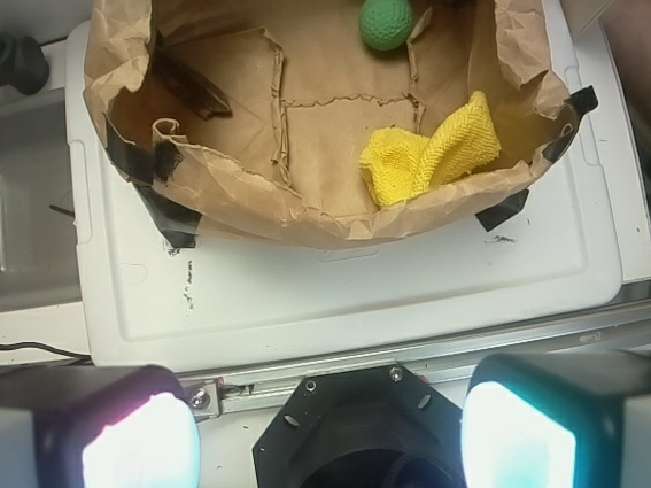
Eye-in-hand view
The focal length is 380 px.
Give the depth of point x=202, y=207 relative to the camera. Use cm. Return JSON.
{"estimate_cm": 17.3}
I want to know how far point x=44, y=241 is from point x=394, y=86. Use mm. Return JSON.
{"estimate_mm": 336}
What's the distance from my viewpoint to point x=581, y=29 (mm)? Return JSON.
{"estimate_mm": 281}
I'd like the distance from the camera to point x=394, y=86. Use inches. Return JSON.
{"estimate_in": 11.5}
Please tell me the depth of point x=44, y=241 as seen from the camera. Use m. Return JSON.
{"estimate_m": 0.330}
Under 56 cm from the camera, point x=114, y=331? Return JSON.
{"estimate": true}
